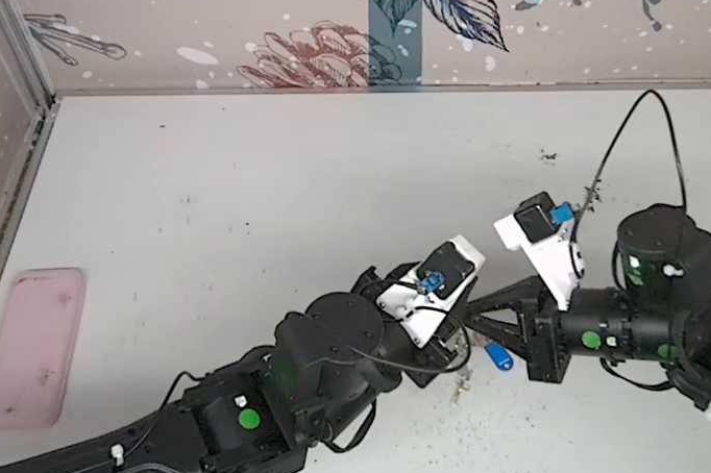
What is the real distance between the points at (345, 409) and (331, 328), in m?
0.09
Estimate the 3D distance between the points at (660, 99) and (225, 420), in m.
0.39
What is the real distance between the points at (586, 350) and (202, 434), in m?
0.32
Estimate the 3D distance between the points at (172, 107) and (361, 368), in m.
0.82
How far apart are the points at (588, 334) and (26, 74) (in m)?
1.00
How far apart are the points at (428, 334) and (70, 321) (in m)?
0.56
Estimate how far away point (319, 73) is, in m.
1.28
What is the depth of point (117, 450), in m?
0.49
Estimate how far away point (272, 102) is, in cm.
128.0
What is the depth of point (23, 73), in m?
1.23
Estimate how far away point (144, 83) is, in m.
1.30
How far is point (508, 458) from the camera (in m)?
0.86
